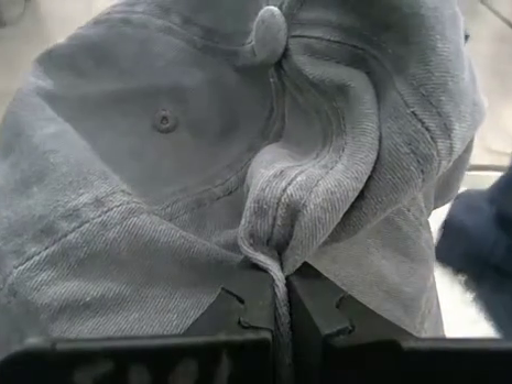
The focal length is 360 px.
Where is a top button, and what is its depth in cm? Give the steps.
Location: (270, 33)
Edges: (253, 34), (287, 36)
Span in pixels = sqrt((287 - 253)^2 + (36 - 34)^2) = 34 px
Actual span: about 1.2 cm
Distance from the camera = focal length * actual span / span in pixels = 360 * 1.2 / 34 = 12.7 cm
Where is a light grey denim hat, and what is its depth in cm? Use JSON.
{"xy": [231, 130], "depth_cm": 13.7}
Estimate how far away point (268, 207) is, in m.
0.093
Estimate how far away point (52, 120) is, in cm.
13.6
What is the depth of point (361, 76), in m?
0.111
